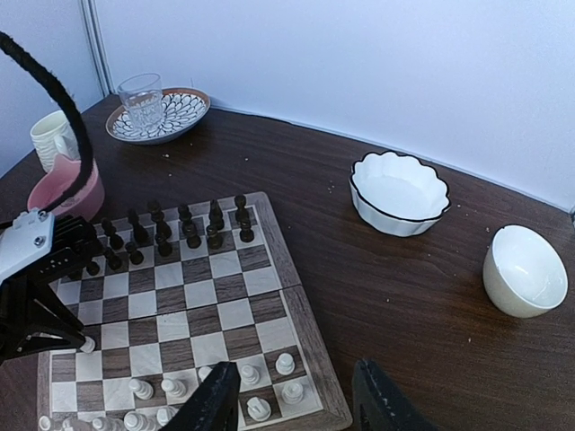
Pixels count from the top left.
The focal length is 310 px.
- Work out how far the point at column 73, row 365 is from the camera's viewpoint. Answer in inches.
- 8.4 in.
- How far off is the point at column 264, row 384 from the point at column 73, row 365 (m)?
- 0.187 m.
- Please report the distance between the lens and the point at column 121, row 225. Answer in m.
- 0.337 m.
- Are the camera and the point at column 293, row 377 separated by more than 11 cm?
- Yes.
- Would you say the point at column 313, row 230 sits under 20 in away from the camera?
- Yes.
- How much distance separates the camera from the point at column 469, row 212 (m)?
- 0.417 m.
